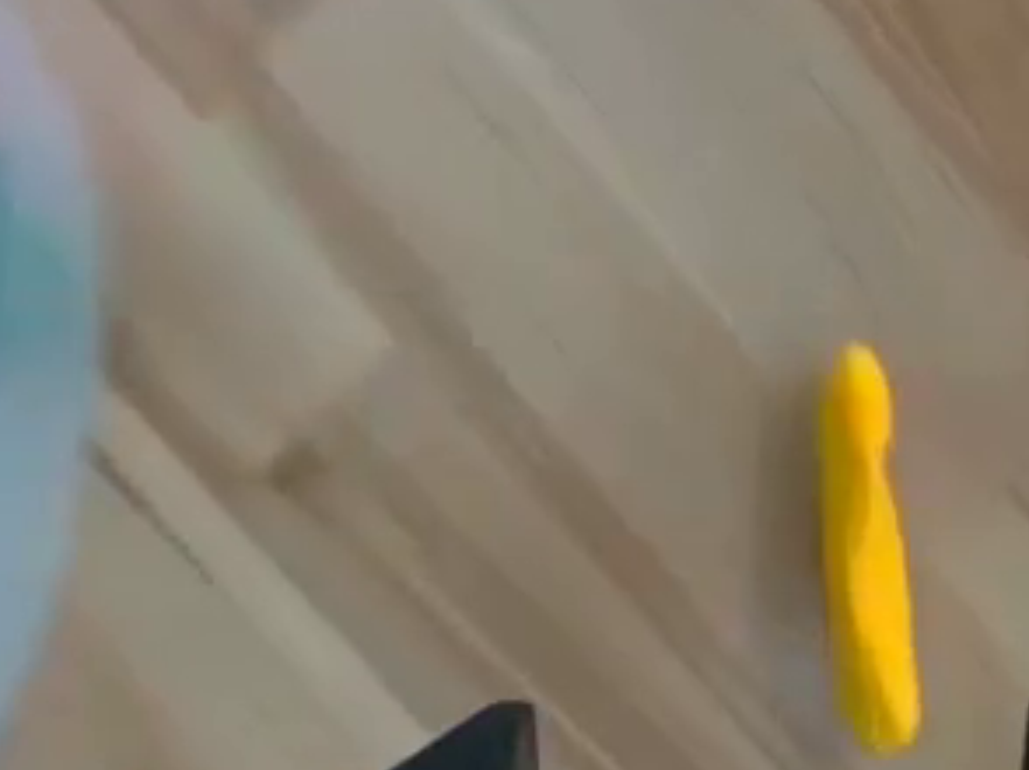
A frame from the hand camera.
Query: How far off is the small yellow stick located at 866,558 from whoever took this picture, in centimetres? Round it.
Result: 19 cm from the camera.
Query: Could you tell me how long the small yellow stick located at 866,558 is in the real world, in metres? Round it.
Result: Around 0.07 m long.
